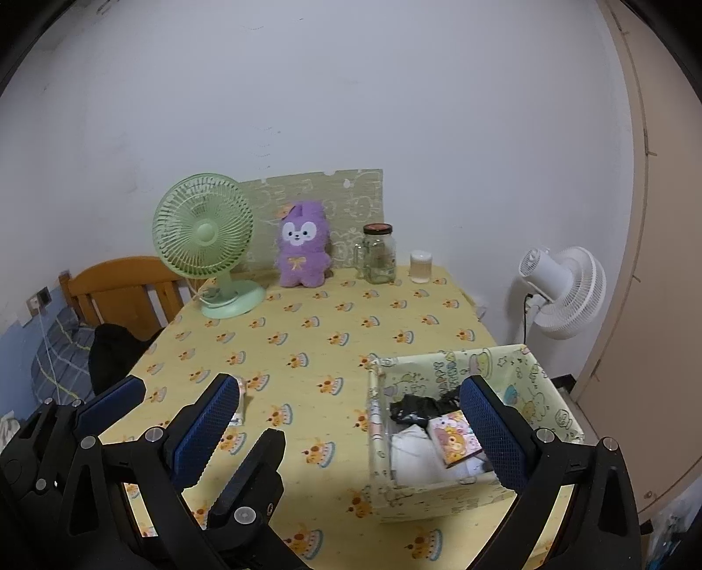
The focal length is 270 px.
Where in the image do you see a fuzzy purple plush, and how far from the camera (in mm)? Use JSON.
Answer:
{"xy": [304, 252], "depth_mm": 644}

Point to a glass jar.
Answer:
(380, 254)

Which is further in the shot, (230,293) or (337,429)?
(230,293)

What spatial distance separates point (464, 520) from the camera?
185 millimetres

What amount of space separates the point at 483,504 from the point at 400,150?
2.404ft

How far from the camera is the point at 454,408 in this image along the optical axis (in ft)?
0.871

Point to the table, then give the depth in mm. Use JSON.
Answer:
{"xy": [307, 333], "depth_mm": 500}

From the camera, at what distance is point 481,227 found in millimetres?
708

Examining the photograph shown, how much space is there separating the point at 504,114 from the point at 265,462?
88.4 centimetres

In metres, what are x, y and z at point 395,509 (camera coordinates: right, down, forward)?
(0.035, 0.157, 0.156)

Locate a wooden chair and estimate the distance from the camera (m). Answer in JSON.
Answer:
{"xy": [119, 290], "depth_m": 0.774}

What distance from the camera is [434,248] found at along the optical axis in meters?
0.743

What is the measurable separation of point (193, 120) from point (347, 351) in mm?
750

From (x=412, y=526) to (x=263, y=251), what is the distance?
736mm

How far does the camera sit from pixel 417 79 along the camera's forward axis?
1.688ft

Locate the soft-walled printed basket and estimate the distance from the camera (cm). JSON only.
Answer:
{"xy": [456, 368], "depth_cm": 28.3}

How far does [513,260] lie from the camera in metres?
0.752

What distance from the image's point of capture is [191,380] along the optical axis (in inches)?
15.46

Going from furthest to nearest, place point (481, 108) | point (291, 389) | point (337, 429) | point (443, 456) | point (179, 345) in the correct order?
1. point (481, 108)
2. point (179, 345)
3. point (291, 389)
4. point (337, 429)
5. point (443, 456)

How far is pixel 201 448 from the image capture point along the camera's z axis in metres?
0.071

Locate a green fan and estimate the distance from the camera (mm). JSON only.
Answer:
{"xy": [206, 237], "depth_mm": 444}

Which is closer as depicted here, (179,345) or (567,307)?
(179,345)

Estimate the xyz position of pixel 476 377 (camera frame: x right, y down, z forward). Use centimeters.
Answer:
(5.4, 3.2, 10.2)
